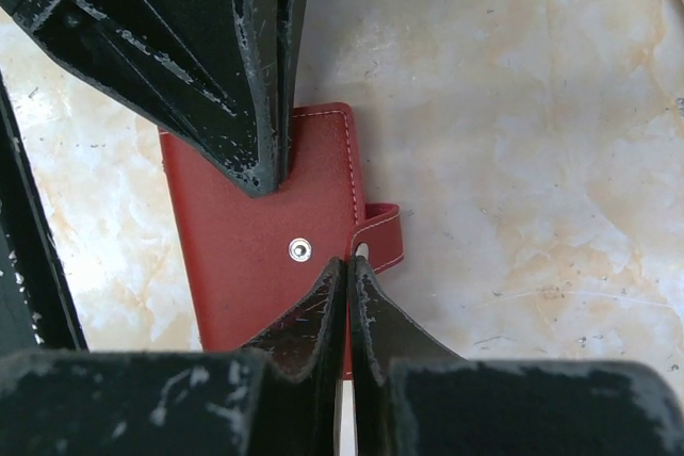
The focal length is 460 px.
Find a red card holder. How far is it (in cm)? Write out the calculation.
Pixel: (239, 231)
Edge pixels: (181, 244), (376, 203)
Apparent size = sqrt((376 - 181)**2 + (244 - 203)**2) = 199 px
Actual size ~ 7.8 cm
Depth = focal length * actual size / apparent size = 460 * 7.8 / 199 = 18.0 cm
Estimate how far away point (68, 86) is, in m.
0.184
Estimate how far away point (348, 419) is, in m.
0.212
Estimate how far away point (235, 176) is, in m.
0.154
